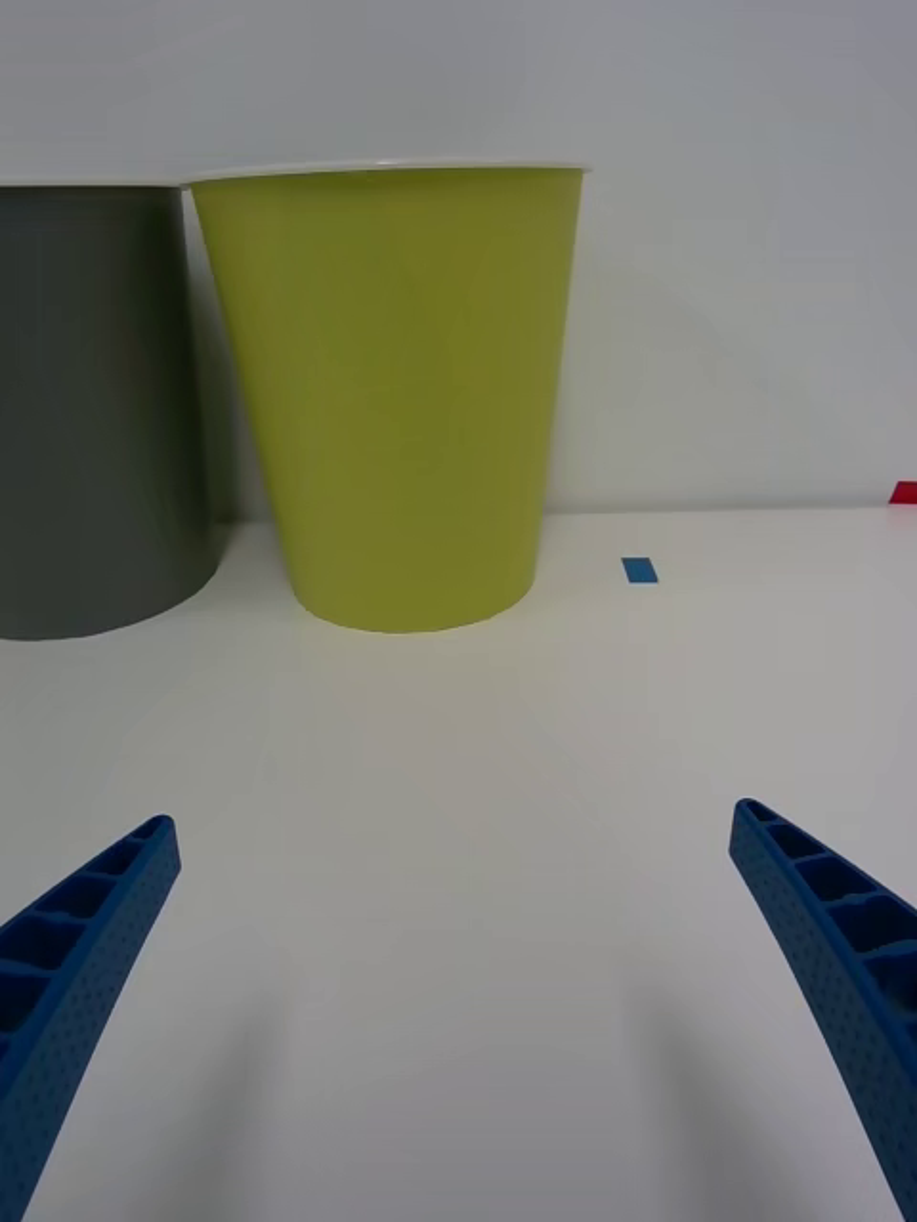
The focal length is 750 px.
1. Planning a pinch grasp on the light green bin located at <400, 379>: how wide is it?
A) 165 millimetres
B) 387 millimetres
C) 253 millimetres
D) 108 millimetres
A
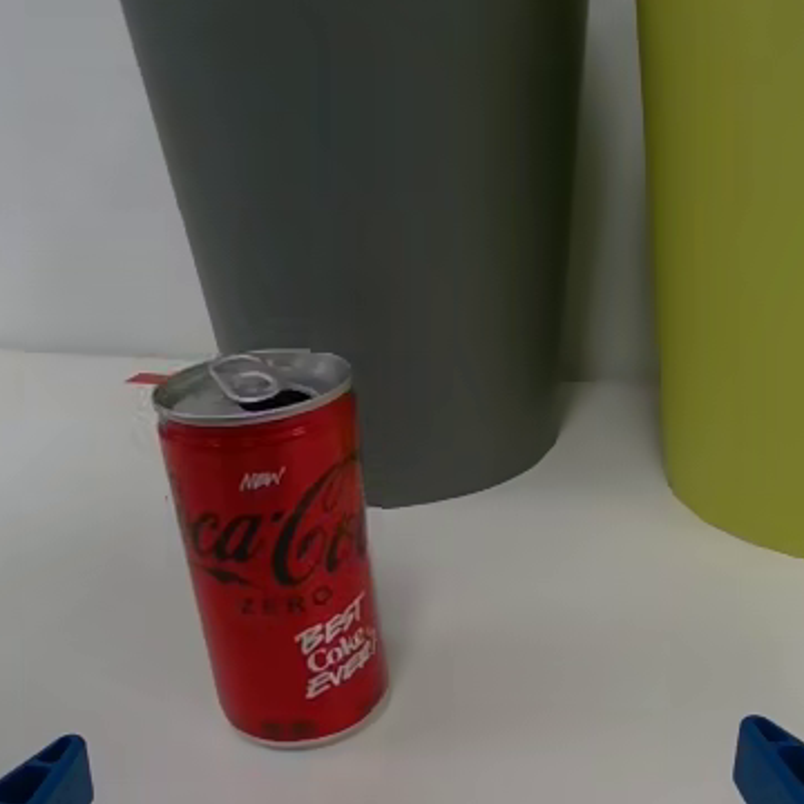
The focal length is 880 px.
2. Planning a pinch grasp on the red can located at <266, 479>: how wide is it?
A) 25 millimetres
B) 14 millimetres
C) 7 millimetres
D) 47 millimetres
D
